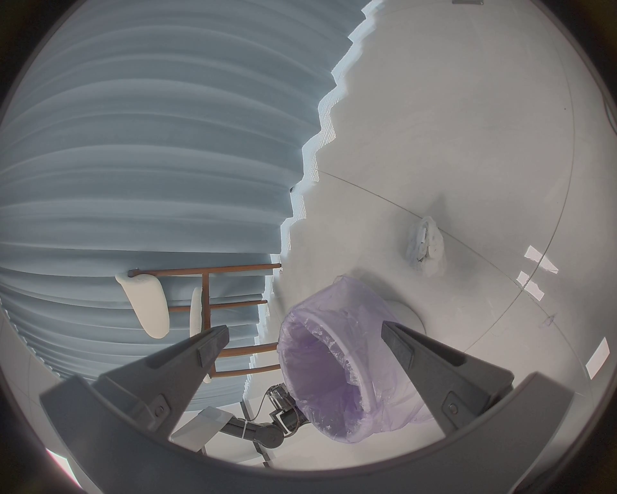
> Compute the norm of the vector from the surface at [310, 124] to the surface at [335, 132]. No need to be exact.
0.10 m
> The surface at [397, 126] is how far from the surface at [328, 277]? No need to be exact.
That's roughly 0.48 m.
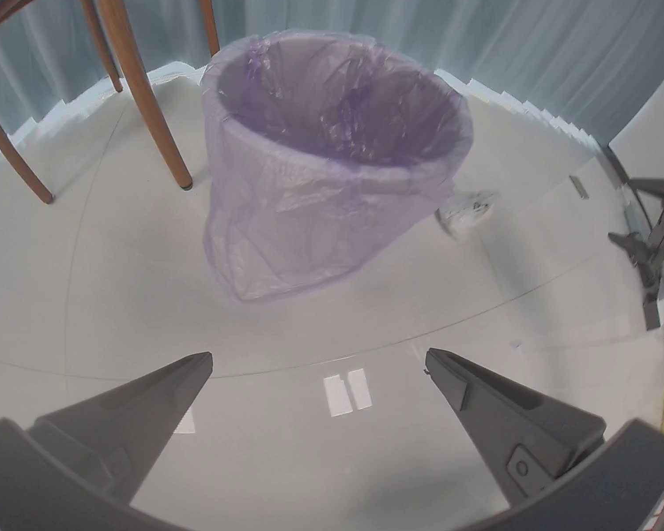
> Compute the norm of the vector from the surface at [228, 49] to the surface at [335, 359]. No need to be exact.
0.38 m
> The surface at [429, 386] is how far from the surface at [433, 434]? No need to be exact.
That's roughly 0.08 m.
